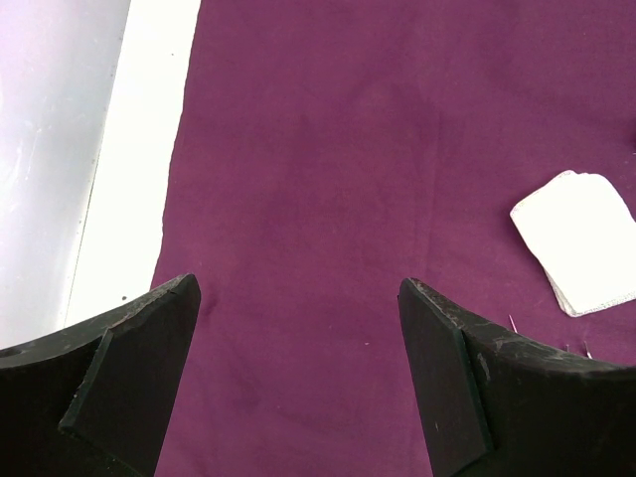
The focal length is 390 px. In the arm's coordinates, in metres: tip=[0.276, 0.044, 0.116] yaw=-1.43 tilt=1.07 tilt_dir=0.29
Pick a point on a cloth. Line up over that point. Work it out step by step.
Cloth: at (574, 223)
Spot straight below the gripper: (344, 295)
Offset right in the image ≈ 0.129 m
Offset up in the image ≈ 0.037 m
Image right, in the arm's axes = (cos(yaw), sin(yaw)) = (cos(-1.43), sin(-1.43)) = (0.140, -0.990)
Image up, in the arm's axes = (-sin(yaw), cos(yaw)) = (0.990, 0.140)
Move = offset right · image right + offset up · image up = 0.129 · (0.140, -0.990) + 0.037 · (0.990, 0.140) = (0.055, -0.123) m
New position = tip + move = (0.276, 0.044) + (0.055, -0.123) = (0.331, -0.079) m
Distance to move = √(0.055² + (-0.123)²) = 0.135 m
Lined up to begin with (within 0.02 m)? 0.135 ≥ 0.02, so no
